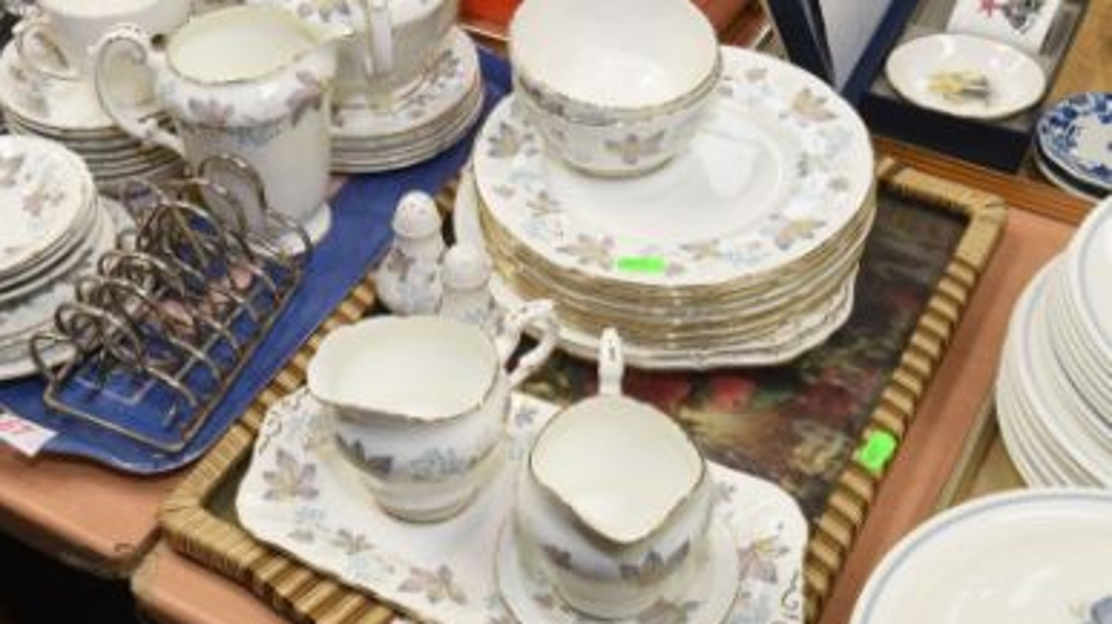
Seen from the camera, the blue tray @ (271, 355) lies at a depth of 1.30 metres.
In camera coordinates, the spot at (630, 550) has a depth of 1.06 metres.
The distance between the lens and the wicker tray @ (731, 427) is 1.23 metres.
The stacked white plate @ (688, 225) lies at roughly 1.28 metres from the camera.
The spot at (1050, 616) lies at roughly 1.09 metres from the camera.
